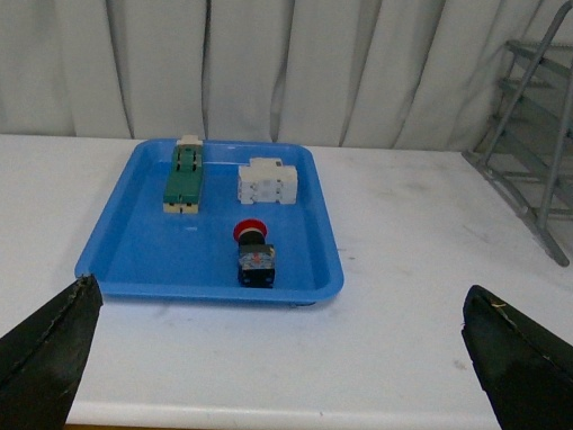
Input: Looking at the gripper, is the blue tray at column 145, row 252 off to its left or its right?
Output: My answer: left.
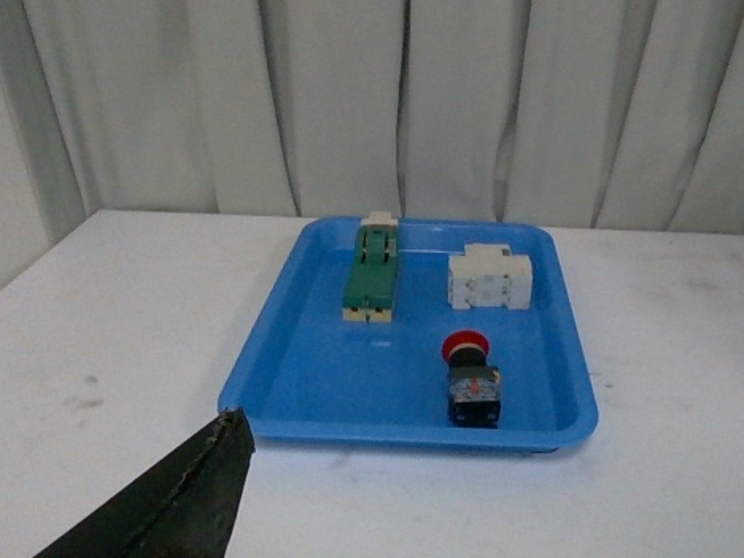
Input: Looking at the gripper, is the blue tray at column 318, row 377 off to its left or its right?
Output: My answer: left.
